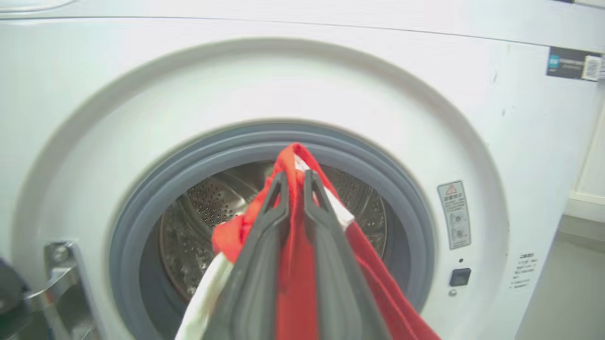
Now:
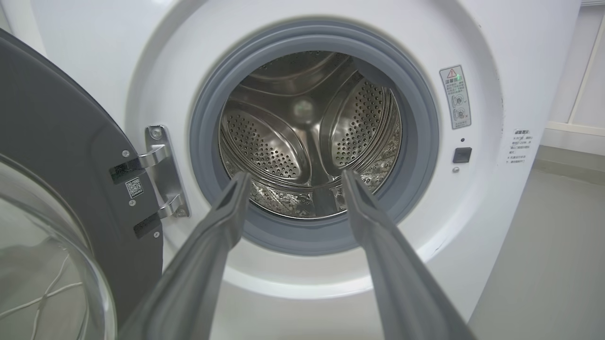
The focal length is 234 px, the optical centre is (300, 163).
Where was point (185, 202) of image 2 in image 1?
[100, 336]
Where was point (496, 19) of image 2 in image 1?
[505, 138]
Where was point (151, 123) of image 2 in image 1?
[55, 238]
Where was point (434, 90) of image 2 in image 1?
[430, 208]
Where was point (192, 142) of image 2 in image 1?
[111, 265]
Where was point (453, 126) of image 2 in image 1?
[451, 246]
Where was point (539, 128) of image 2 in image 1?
[543, 250]
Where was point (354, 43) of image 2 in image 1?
[338, 155]
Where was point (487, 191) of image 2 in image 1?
[488, 319]
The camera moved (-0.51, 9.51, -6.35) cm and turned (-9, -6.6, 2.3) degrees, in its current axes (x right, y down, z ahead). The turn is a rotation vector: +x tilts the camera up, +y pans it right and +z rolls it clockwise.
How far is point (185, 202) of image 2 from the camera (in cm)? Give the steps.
Match in image 1: (100, 336)
Lens distortion: too large to triangulate
Estimated depth ≈ 34.8 cm
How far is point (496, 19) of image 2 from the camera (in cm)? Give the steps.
Match in image 1: (505, 138)
Lens distortion: too large to triangulate
Estimated depth ≈ 23.9 cm
